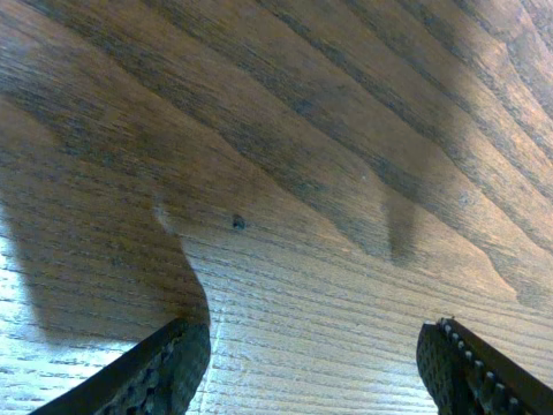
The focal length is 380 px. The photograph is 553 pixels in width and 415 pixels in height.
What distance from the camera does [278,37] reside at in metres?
0.081

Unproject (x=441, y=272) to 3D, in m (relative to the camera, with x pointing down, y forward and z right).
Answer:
(0.022, 0.122, 0.056)

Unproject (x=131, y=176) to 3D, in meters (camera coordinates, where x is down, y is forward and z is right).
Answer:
(-0.006, 0.082, -0.030)

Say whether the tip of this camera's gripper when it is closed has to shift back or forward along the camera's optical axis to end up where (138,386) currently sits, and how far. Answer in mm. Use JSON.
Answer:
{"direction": "back", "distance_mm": 27}

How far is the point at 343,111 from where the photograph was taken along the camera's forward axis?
9.1 centimetres

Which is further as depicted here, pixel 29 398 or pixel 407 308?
pixel 407 308

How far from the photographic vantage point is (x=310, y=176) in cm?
9.5

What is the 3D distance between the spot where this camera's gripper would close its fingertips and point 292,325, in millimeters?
15

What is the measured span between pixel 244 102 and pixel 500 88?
76mm

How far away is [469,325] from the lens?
137 millimetres

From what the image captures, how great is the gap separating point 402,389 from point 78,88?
0.140 m

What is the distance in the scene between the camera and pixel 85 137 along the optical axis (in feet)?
0.252

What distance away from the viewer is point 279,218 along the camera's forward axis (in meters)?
0.096

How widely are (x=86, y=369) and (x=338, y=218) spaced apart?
0.237 feet

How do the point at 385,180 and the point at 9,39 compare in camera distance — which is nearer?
the point at 9,39

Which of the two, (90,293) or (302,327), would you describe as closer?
(90,293)

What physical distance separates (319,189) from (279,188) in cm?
1.1

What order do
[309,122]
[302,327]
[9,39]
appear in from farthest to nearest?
[302,327] > [309,122] > [9,39]

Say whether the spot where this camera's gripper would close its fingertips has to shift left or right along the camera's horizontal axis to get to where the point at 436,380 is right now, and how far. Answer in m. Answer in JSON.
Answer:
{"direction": "right", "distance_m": 0.030}

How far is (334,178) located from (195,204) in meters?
0.035

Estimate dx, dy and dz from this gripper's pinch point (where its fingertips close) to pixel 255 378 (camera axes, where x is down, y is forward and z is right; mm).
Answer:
(17, 17, -15)

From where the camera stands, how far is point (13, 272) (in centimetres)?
8.2

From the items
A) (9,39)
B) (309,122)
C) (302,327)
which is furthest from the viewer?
(302,327)

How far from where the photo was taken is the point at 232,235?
0.094m

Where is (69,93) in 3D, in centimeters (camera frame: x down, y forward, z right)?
(-2.1, 7.4, -3.8)

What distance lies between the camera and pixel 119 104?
7.7cm
